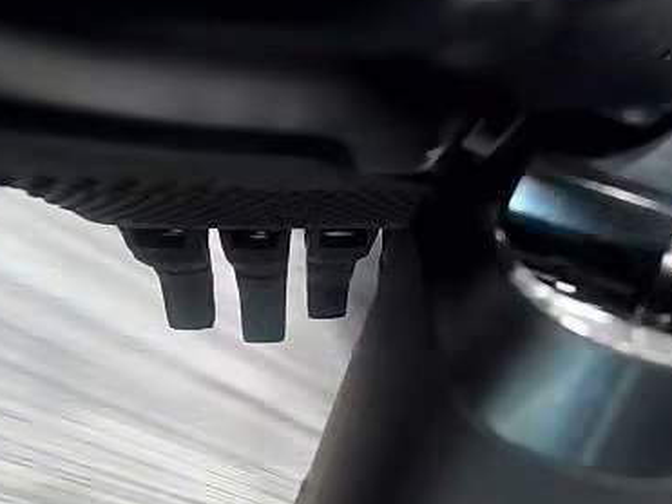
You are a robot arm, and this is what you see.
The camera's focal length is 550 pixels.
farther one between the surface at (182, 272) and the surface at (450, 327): surface at (182, 272)
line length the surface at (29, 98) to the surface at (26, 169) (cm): 1.2
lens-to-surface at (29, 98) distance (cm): 5.5
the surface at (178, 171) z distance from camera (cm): 6.6
